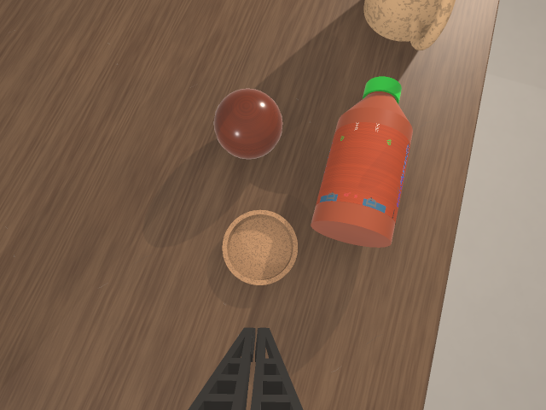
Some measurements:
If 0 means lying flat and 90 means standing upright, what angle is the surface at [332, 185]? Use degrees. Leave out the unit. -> 52
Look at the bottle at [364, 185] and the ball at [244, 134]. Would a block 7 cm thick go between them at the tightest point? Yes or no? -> no
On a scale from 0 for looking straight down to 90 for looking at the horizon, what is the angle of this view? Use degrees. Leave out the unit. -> 16
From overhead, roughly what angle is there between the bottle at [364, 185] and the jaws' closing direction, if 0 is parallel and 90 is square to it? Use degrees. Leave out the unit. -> 74
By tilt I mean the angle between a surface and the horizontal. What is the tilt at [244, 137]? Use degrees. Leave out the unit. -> 49
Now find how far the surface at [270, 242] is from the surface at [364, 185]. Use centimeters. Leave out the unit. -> 9
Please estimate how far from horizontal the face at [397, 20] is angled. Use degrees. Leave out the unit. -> 85
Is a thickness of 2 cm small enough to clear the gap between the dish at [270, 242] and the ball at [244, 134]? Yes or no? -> yes
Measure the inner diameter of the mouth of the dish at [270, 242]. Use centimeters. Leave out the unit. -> 5
